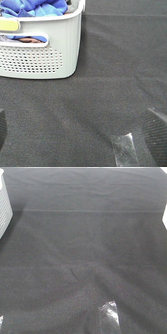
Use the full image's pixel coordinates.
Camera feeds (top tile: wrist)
### Do we move right or left to line up with the basket at <34, 52>?
A. right
B. left
B. left

### Distance from the jaw tips to the basket at <34, 52> along the approach axis?
A. 28 centimetres
B. 15 centimetres
C. 4 centimetres
D. 8 centimetres
A. 28 centimetres

